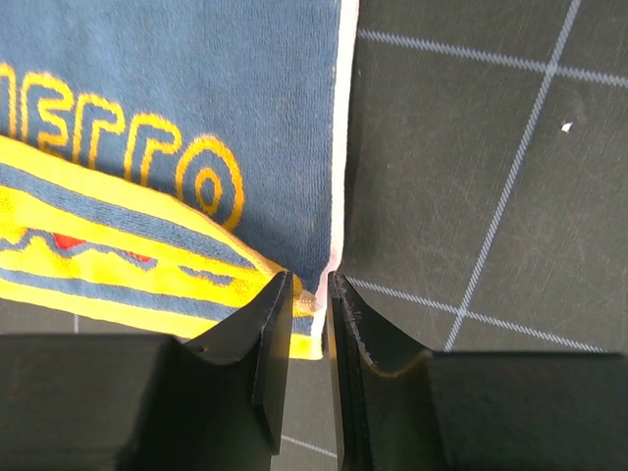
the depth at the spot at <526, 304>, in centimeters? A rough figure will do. ~17 centimeters.
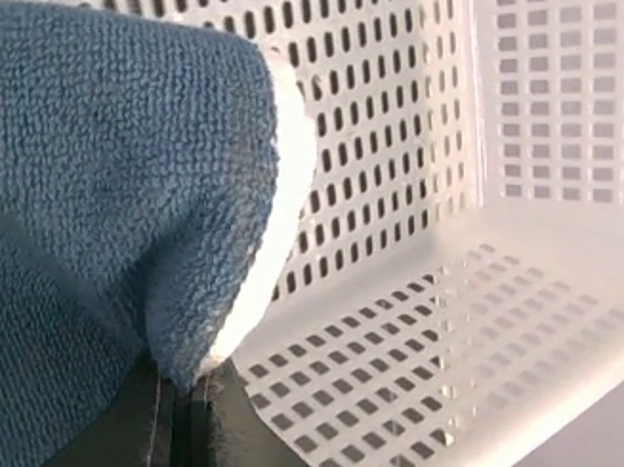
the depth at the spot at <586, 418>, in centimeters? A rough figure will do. ~46 centimeters.
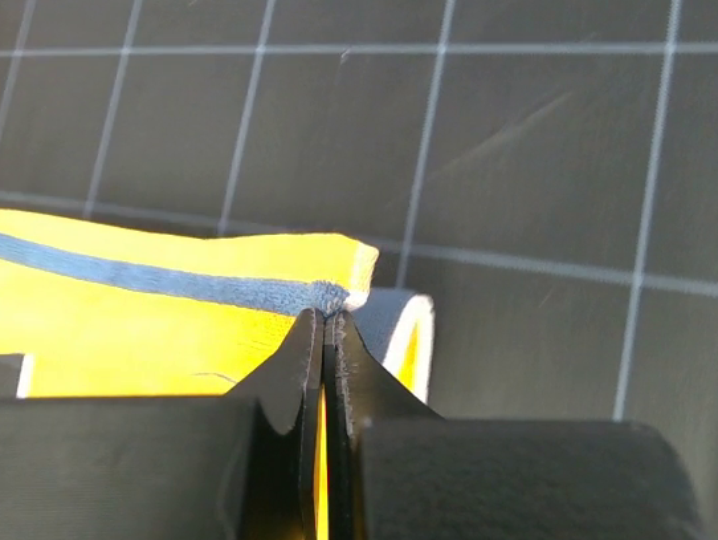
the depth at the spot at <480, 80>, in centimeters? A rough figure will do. ~26 centimeters.
